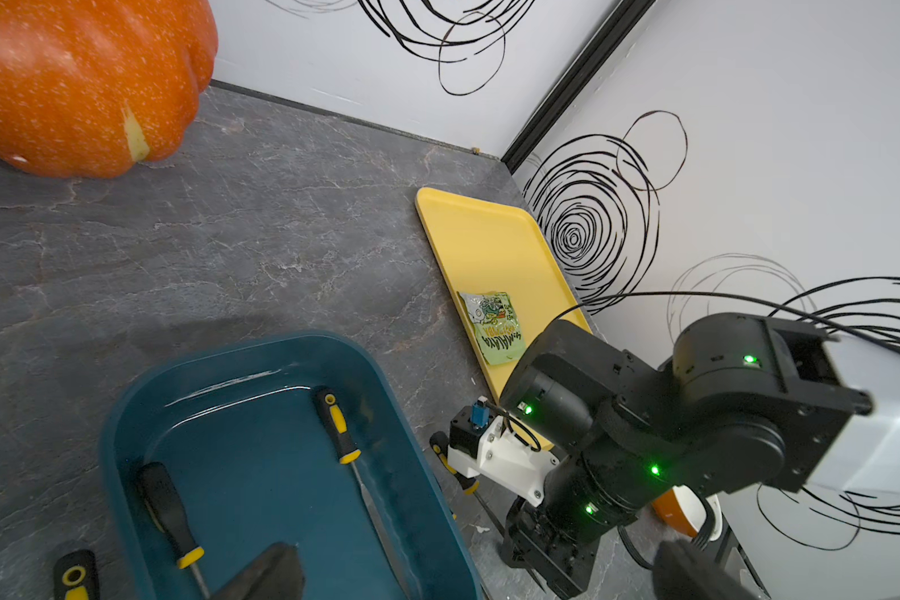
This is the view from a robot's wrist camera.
In gripper terms, how much left/right and up/down until the tool tip points at the pumpkin at [73, 79]? A rough figure will do. Answer: 0.24 m left, 0.12 m up
The pumpkin at [73, 79]: how far in front of the fingers, along the direction the hand points? A rough figure will do. Answer: 0.20 m
